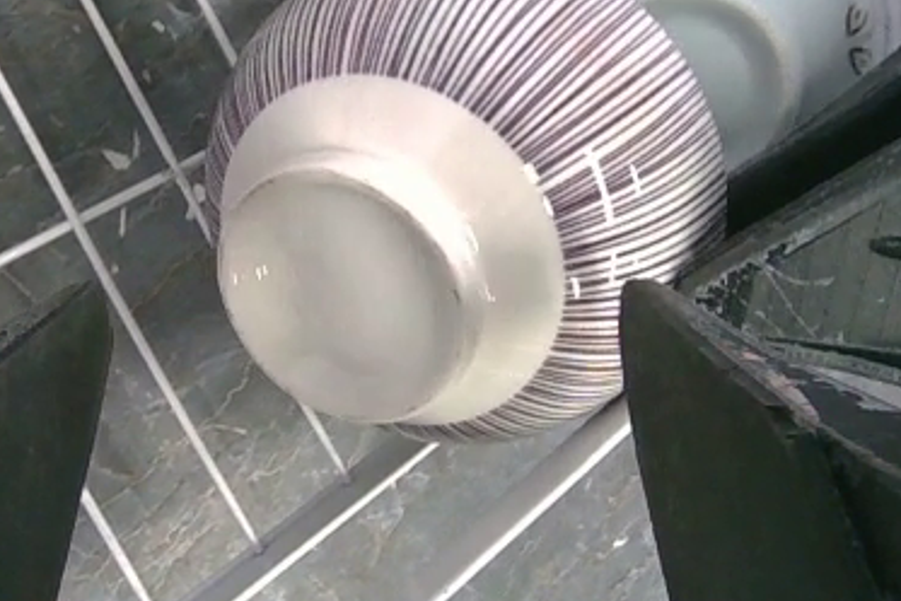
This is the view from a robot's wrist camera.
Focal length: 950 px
Figure out whether the black-and-white striped bowl at pixel (554, 112) lies left or right of the hand.
right
Looking down the gripper's axis, how far ahead of the tips is the black-and-white striped bowl at pixel (554, 112)?
2.9 cm
